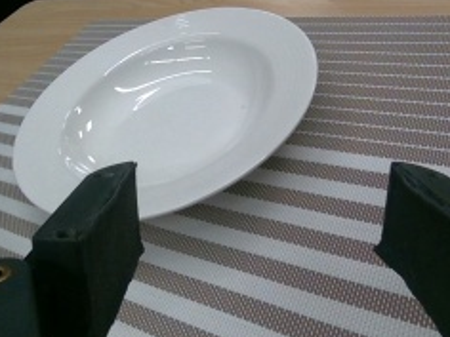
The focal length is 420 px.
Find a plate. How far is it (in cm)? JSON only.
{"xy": [168, 109], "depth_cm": 31.8}
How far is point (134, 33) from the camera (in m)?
0.350
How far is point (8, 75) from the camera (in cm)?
44.9
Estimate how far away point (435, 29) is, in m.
0.303
